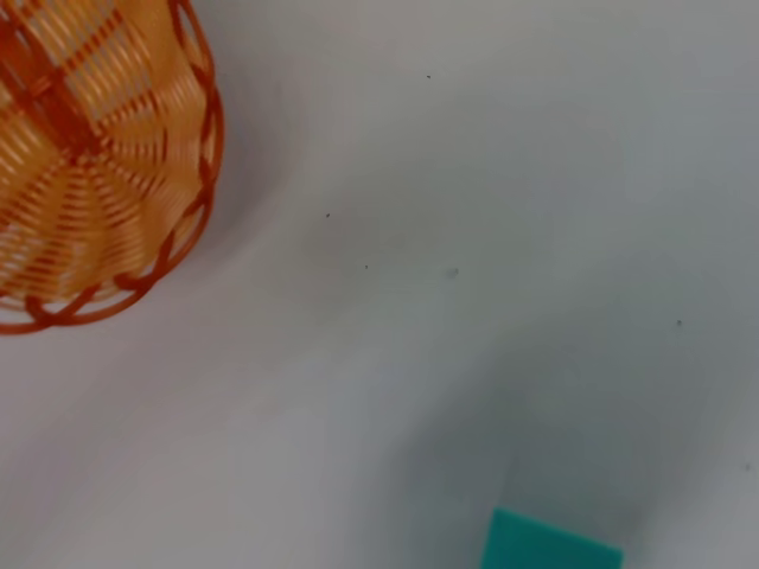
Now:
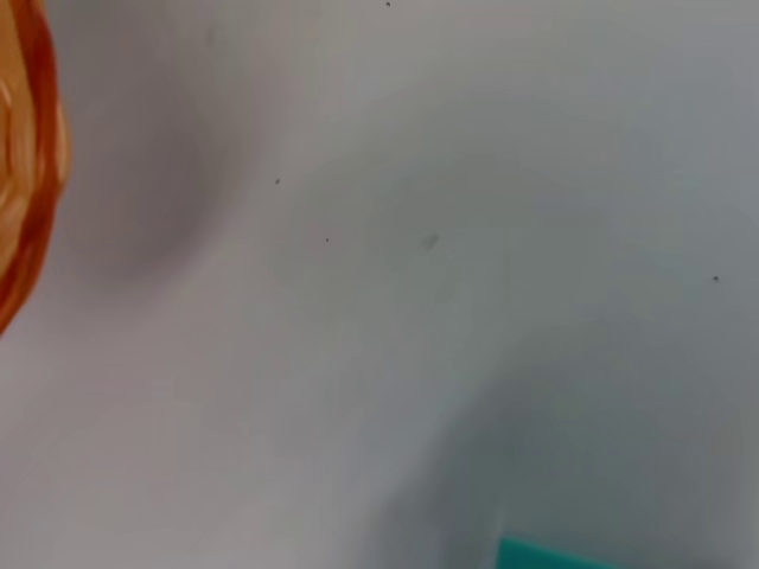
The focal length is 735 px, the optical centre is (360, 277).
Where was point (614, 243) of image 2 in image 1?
[597, 280]
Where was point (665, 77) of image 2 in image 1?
[648, 149]
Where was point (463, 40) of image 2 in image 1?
[485, 106]
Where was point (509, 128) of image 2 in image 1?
[518, 180]
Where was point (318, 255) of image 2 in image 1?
[354, 271]
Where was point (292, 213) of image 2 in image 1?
[335, 236]
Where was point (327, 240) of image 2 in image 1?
[363, 259]
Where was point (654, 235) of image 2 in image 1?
[630, 275]
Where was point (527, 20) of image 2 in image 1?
[538, 94]
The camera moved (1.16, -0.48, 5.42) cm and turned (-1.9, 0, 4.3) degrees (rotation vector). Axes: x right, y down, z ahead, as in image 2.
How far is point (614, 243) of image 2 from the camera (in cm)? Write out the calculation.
Same point in image 1: (597, 280)
Lens distortion: small
Without the rotation = (597, 280) rotated by (1.9, 0, -4.3) degrees = (596, 238)
Shift in x = 596 - 614 = -18 px
Pixels from centre = 596 - 360 = 236 px
Depth = (focal length * move right - pixels from centre * move ahead) / shift = (735 * 1.16 - 236 * 5.42) / (-18) = (852.6 - 1279.12) / (-18) = -426.52 / (-18) = 23.7 cm
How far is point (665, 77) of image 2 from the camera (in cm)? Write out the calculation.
Same point in image 1: (648, 149)
Lens distortion: small
Without the rotation = (648, 149) rotated by (1.9, 0, -4.3) degrees = (639, 102)
Shift in x = 639 - 665 = -26 px
Pixels from centre = 639 - 360 = 279 px
Depth = (focal length * move right - pixels from centre * move ahead) / shift = (735 * 1.16 - 279 * 5.42) / (-26) = (852.6 - 1512.18) / (-26) = -659.58 / (-26) = 25.4 cm
